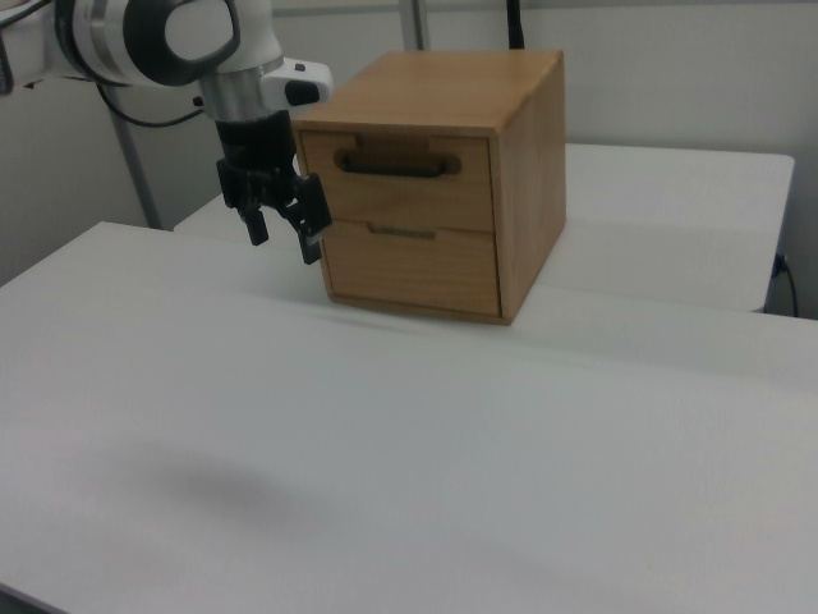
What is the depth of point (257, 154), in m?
0.781
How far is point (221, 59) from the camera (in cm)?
69.9
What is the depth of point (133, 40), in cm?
63.3
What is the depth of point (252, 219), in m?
0.890
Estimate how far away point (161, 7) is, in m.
0.631
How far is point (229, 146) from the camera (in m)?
0.784
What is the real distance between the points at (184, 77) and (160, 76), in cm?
2.2
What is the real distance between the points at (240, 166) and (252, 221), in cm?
10.9
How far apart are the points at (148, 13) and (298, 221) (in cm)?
25.8
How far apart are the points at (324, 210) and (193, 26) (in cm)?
22.7
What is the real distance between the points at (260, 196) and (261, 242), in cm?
8.1
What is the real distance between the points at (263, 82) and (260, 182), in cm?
12.1
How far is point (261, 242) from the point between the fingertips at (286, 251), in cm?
4.4
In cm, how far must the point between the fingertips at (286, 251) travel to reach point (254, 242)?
4.5
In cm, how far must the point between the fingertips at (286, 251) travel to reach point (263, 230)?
4.6
